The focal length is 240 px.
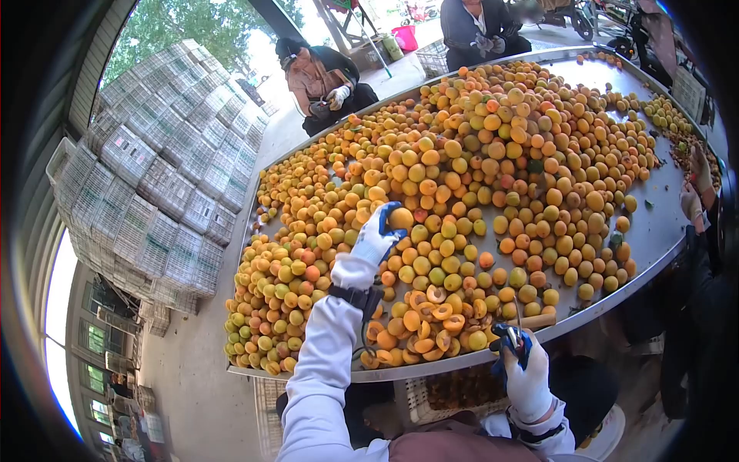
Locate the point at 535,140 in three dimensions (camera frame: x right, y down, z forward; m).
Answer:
(0.396, -0.228, 0.468)

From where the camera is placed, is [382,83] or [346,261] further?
[382,83]

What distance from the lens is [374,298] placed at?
16.81 inches

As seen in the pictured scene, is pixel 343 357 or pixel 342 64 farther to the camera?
pixel 342 64

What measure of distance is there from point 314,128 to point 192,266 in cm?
150.6

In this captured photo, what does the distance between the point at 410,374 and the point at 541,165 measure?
56.9 cm

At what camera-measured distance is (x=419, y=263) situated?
1.799 ft

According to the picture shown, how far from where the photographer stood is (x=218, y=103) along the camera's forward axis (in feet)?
6.61

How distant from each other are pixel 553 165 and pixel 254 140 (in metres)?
3.12

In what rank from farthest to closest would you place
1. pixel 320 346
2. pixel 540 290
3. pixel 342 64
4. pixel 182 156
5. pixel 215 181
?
pixel 215 181 > pixel 182 156 > pixel 342 64 > pixel 540 290 > pixel 320 346

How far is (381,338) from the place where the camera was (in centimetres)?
49.4

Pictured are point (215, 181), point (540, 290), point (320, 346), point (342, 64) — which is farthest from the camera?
point (215, 181)

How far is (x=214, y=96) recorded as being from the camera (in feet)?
6.42

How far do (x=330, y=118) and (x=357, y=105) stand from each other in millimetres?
178

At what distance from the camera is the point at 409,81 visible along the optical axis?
1.76 metres

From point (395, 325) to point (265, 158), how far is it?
2434mm

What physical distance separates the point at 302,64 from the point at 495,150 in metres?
1.07

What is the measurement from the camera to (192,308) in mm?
1621

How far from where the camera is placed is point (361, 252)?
16.55 inches

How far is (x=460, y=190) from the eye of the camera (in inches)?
23.34

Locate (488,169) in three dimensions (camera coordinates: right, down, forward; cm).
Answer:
(27.7, -15.4, 53.6)

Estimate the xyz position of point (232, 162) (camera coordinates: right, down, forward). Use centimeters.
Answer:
(-152.5, -70.9, 203.7)

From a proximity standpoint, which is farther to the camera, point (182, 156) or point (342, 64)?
point (182, 156)
